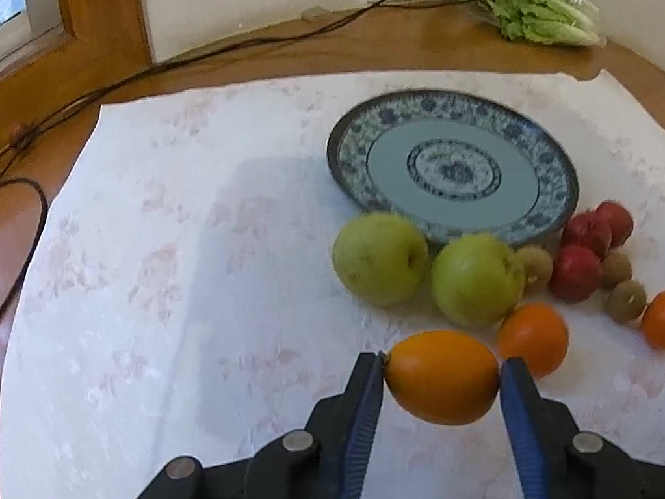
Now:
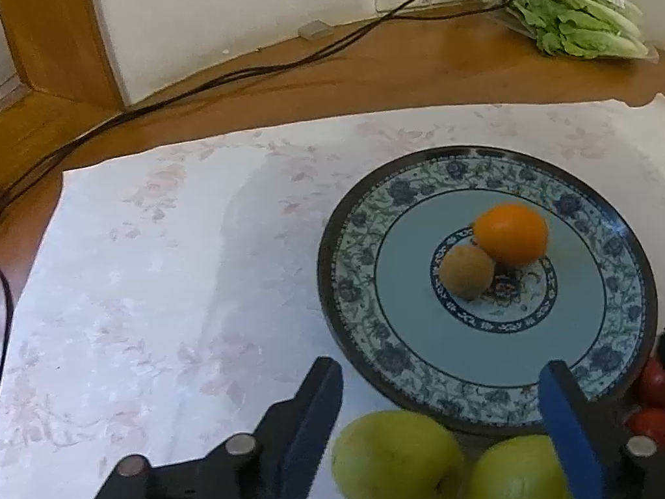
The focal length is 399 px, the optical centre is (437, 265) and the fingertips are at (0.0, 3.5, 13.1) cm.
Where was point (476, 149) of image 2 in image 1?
[444, 92]
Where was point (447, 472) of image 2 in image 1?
[415, 250]
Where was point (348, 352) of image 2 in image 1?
[347, 198]
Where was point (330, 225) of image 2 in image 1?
[336, 127]
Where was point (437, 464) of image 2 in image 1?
[408, 242]
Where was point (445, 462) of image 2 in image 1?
[414, 242]
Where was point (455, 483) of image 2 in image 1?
[422, 266]
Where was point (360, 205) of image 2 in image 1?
[357, 119]
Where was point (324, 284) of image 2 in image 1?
[331, 159]
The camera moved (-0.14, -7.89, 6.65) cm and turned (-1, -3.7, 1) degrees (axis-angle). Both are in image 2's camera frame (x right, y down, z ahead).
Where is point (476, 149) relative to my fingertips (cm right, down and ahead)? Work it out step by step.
In image 1: (444, 92)
Lens distortion: too large to triangulate
Depth by eye ≈ 24.3 cm
Right of the camera ≈ 2.4 cm
Down from the camera ≈ -7.3 cm
Offset = (right, down, depth) − fingertips = (2.4, -7.3, 24.3) − (0.0, 3.5, 13.1) = (2.4, -10.8, 11.2) cm
Between the fingers? no
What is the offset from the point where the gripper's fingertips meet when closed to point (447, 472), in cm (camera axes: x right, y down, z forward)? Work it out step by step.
In image 1: (415, 250)
Lens distortion: too large to triangulate
Depth by eye ≈ 12.1 cm
Right of the camera ≈ 0.3 cm
Down from the camera ≈ 6.9 cm
Offset = (right, down, depth) − fingertips = (0.3, 6.9, 12.1) − (0.0, 3.5, 13.1) = (0.3, 3.4, -1.0) cm
Between the fingers? no
